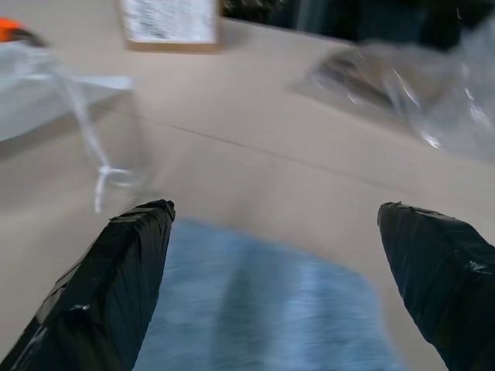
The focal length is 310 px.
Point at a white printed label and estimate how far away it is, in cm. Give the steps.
Location: (153, 21)
Edges: (124, 21), (215, 21)
Size in pixels = 215 - 124 = 91 px
Real size ≈ 12.8 cm
Distance from the camera = focal length · real size / size in pixels = 310 · 12.8 / 91 = 43.6 cm
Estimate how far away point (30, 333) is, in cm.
5.3
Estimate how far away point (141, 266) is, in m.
0.073
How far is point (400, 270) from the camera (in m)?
0.087
